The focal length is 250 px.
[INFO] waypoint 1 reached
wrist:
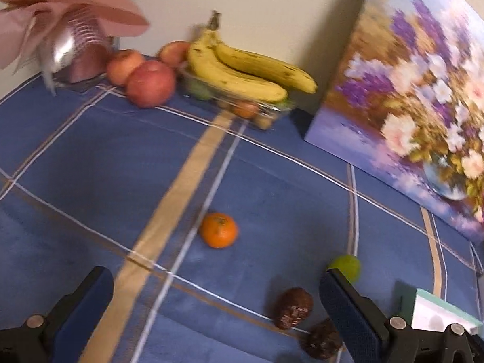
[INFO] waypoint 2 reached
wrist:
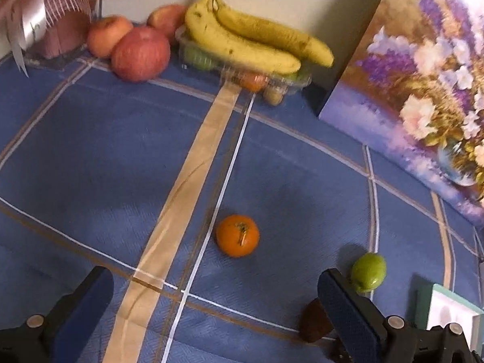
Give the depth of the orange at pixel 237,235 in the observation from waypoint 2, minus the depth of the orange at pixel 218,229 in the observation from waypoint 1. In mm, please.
-41 millimeters.

